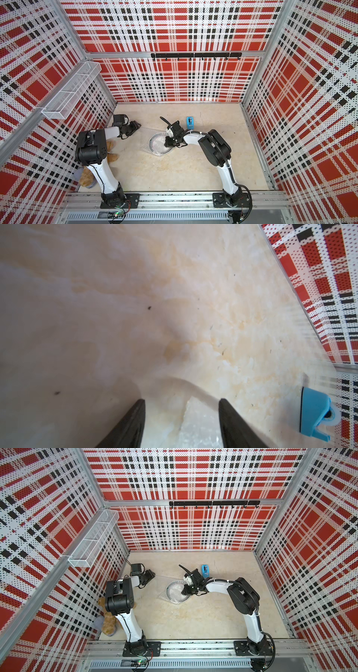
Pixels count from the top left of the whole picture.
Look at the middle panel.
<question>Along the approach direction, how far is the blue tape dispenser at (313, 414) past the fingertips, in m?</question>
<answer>0.113</answer>
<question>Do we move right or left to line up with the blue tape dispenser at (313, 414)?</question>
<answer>right</answer>
